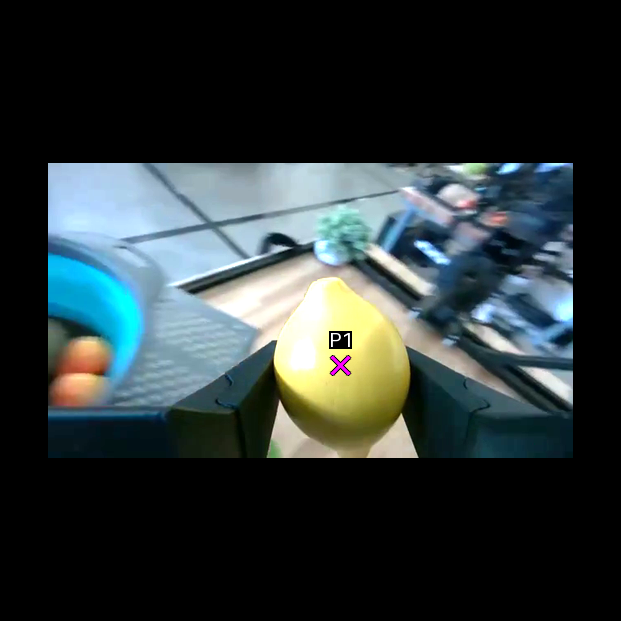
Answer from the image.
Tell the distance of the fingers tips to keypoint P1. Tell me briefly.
About 41 mm.
